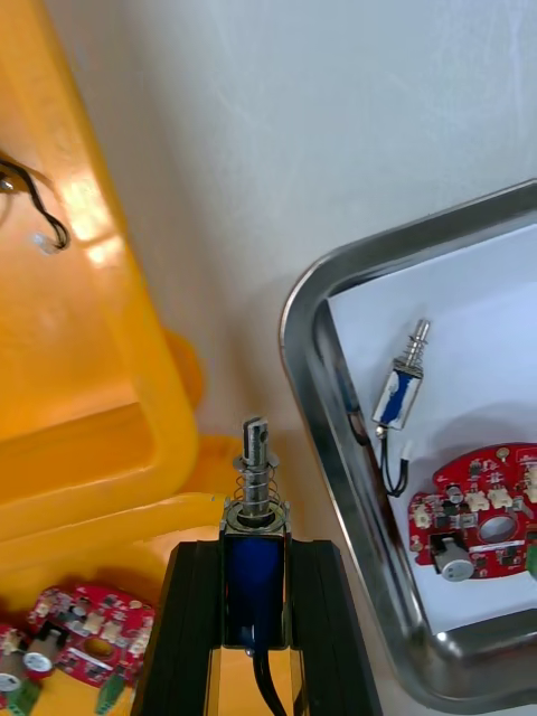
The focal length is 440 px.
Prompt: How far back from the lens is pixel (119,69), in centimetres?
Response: 18.5 centimetres.

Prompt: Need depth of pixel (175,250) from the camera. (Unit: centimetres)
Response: 20.3 centimetres.

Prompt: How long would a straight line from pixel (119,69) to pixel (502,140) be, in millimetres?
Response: 168 millimetres.

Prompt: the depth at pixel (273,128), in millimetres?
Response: 189 millimetres.

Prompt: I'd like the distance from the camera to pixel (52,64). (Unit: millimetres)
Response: 130 millimetres.

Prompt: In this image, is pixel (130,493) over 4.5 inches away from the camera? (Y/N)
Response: Y.

